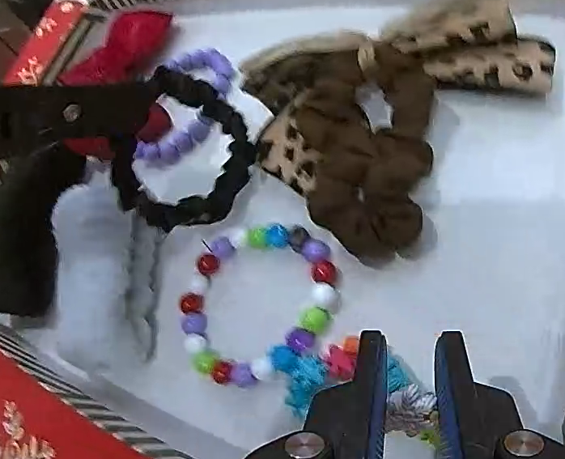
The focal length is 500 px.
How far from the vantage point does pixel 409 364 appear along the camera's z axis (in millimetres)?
163

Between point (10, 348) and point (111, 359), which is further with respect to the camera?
point (10, 348)

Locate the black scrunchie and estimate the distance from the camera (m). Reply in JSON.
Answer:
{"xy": [184, 152], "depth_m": 0.251}

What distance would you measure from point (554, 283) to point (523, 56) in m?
0.089

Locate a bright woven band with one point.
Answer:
(395, 395)

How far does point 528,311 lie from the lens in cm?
15.1

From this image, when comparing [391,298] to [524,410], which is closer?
[524,410]

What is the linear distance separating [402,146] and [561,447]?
4.98 inches

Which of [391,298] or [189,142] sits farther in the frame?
[189,142]

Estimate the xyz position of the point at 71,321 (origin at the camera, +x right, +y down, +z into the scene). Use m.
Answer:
(-0.090, 0.038, 0.195)

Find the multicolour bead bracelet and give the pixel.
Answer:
(257, 302)

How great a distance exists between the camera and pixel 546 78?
162 mm

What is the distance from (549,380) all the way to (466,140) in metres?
0.098

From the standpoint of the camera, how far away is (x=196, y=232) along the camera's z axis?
22.7 cm

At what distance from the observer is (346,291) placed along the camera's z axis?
18.3cm

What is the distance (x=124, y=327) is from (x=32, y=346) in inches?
3.83

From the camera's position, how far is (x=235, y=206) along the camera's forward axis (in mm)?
222

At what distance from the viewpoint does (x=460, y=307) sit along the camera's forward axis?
0.162 metres

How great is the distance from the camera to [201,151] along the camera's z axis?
246 millimetres

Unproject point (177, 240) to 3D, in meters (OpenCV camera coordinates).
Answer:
(-0.049, 0.005, 0.230)
